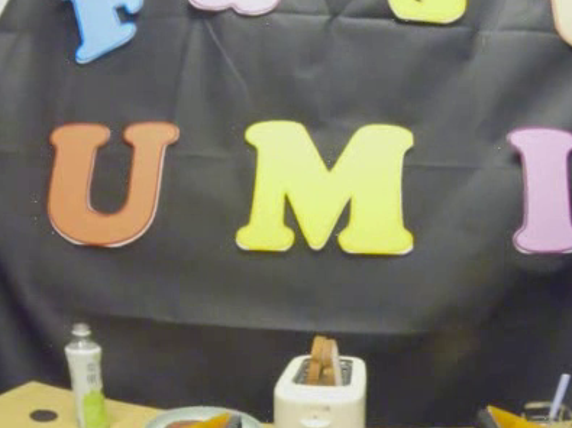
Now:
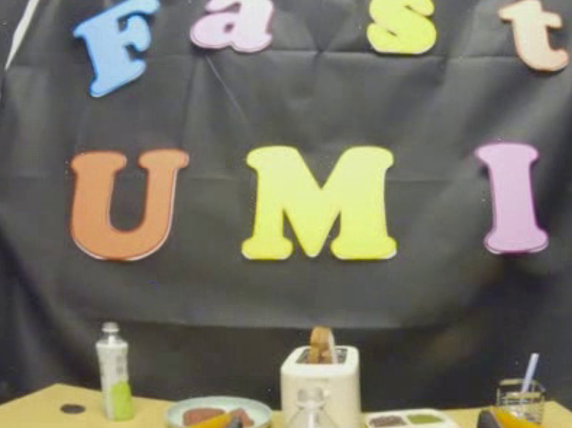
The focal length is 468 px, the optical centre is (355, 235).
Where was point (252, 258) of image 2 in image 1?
[248, 248]
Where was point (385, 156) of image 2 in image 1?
[404, 137]
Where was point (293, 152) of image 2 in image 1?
[299, 128]
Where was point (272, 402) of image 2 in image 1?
[266, 419]
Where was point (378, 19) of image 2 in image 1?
out of view
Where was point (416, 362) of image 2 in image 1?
[429, 371]
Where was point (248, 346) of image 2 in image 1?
[241, 348]
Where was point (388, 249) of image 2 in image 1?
[404, 243]
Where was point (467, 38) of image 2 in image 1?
[500, 9]
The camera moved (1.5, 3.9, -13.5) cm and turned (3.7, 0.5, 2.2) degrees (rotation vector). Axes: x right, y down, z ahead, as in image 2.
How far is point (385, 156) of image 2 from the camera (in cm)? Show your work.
Match in image 1: (404, 137)
Lens distortion: too large to triangulate
Estimated depth ≈ 109.1 cm
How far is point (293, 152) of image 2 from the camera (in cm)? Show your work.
Match in image 1: (299, 128)
Lens distortion: too large to triangulate
Estimated depth ≈ 108.6 cm
